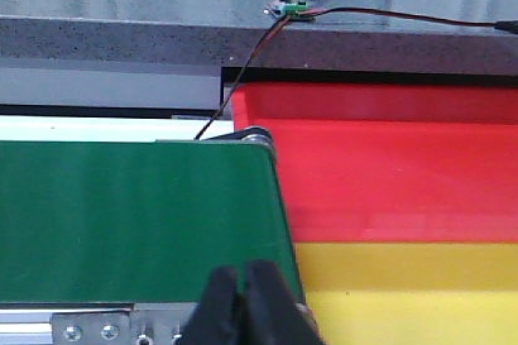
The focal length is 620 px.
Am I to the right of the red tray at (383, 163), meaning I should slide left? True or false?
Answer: false
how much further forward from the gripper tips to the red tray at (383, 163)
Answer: Around 39.1 cm forward.
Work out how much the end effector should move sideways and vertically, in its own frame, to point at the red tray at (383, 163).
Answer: The gripper should go 12.4 cm right and 13.1 cm down.
